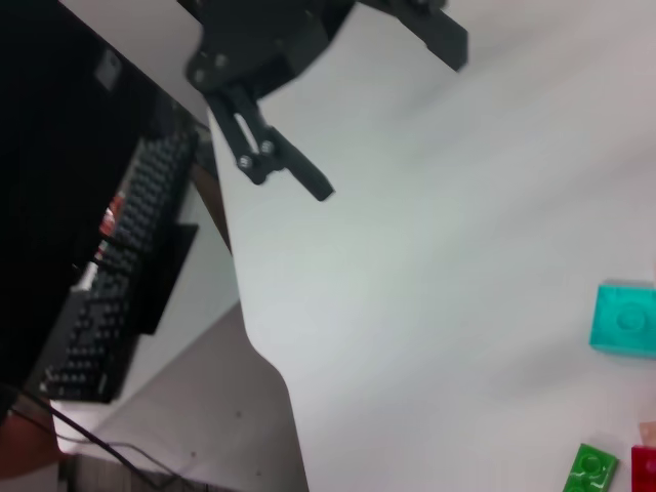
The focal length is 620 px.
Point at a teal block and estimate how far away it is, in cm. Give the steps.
Position in the image: (625, 321)
Edge pixels: (622, 355), (624, 283)
Size in pixels = sqrt((624 - 622)^2 + (355 - 283)^2) = 72 px
Physical size ≈ 3.5 cm
Distance from the camera = focal length * physical size / size in pixels = 620 * 3.5 / 72 = 30.1 cm
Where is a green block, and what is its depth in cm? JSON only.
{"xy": [593, 470], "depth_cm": 27.9}
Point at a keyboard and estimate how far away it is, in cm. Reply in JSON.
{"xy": [118, 278], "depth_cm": 86.7}
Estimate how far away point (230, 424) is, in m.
0.907
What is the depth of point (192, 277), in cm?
82.8
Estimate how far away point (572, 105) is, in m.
0.379
